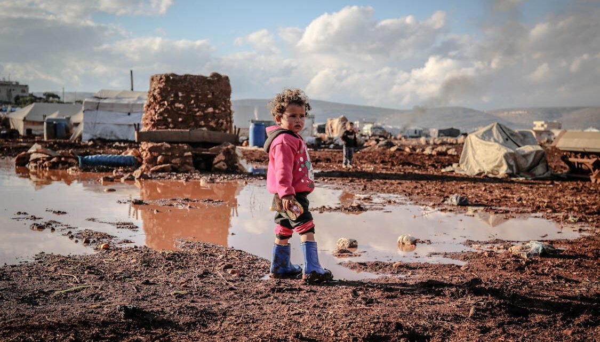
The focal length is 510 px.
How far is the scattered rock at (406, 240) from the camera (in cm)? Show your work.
Edges: (397, 239), (416, 240)
True size ~ 22.4 cm
Apparent size = sqrt((416 - 397)**2 + (240 - 239)**2) = 19 px
Distance from the camera = focal length * true size / apparent size = 510 * 22.4 / 19 = 601.3 cm
